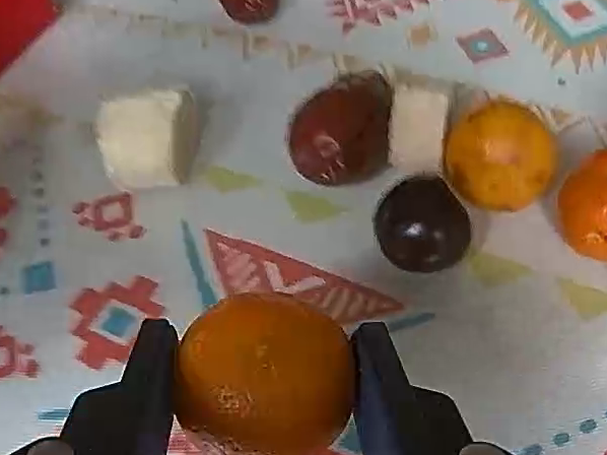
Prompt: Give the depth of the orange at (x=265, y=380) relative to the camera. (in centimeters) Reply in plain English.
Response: The orange at (x=265, y=380) has a depth from the camera of 10.1 cm.

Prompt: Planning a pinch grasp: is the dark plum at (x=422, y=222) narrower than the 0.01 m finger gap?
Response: No

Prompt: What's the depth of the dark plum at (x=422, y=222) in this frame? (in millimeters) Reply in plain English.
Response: From where the picture was taken, the dark plum at (x=422, y=222) is about 161 mm away.

